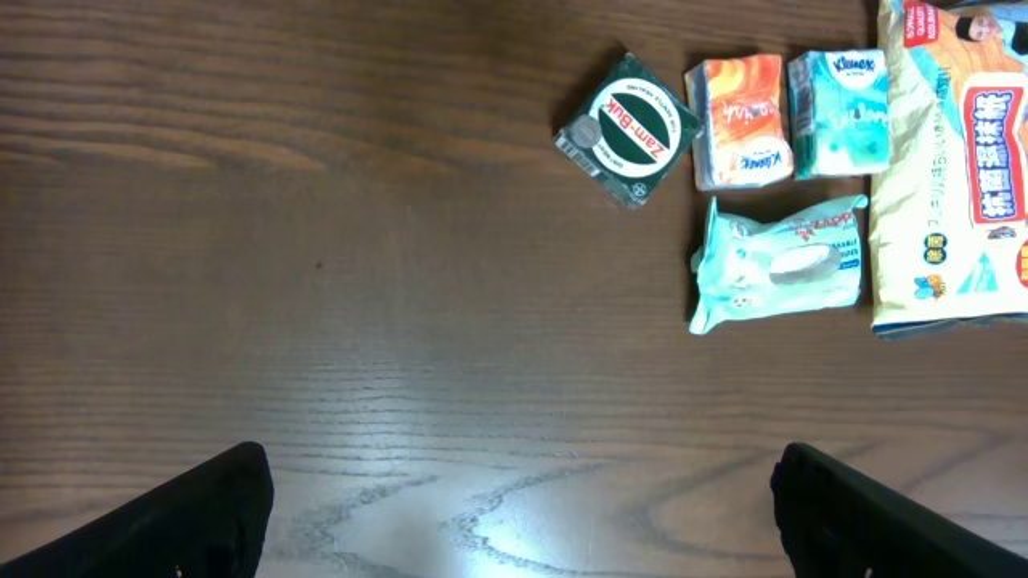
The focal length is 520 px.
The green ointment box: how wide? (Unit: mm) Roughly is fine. 60 mm
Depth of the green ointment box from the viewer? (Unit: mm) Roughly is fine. 295 mm
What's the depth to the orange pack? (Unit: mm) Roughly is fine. 297 mm
